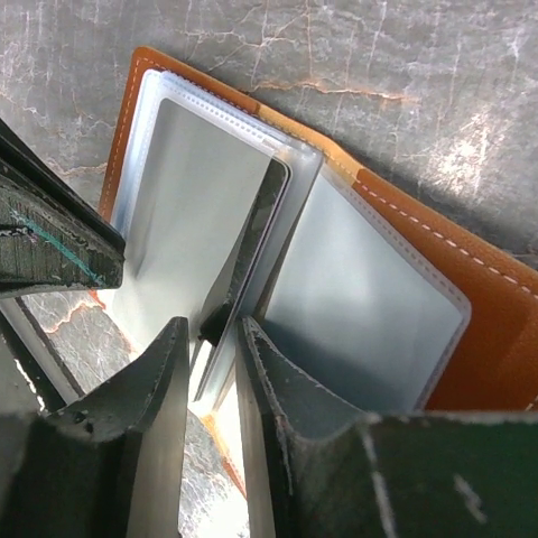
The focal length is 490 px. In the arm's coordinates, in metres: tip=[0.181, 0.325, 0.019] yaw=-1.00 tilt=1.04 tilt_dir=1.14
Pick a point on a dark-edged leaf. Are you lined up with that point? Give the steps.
Dark-edged leaf: pixel (261, 230)
Spot straight below the gripper: (212, 326)
Offset right in the picture ≈ 0.021 m
Offset up in the picture ≈ 0.029 m
Picture right, in the arm's axes = (cos(yaw), sin(yaw)) = (cos(-1.00), sin(-1.00)) = (0.540, -0.841)
Picture up, in the arm's axes = (-sin(yaw), cos(yaw)) = (0.841, 0.540)
Move = offset right × picture right + offset up × picture up = 0.021 × (0.540, -0.841) + 0.029 × (0.841, 0.540) = (0.036, -0.002) m
New position = tip + move = (0.181, 0.325) + (0.036, -0.002) = (0.217, 0.323) m
Distance to move = √(0.036² + (-0.002)²) = 0.036 m
Lined up (within 0.02 m)? 0.036 ≥ 0.02, so no
